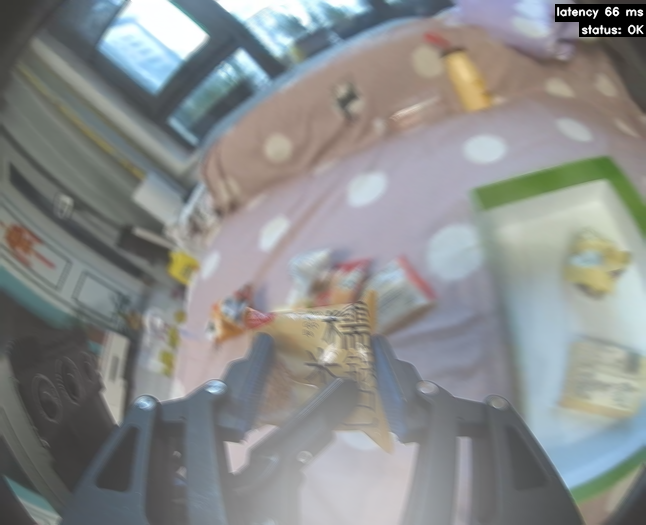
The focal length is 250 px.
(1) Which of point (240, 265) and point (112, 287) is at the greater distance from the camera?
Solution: Point (112, 287).
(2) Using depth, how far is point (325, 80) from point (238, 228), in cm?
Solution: ~39.0cm.
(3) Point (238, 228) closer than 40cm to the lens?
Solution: No.
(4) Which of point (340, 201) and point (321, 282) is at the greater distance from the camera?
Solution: Point (340, 201).
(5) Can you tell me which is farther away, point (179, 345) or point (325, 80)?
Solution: Point (179, 345).
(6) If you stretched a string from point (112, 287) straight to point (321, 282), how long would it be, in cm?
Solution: ~254.7cm.
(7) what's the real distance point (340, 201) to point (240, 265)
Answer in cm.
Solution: ~22.4cm.
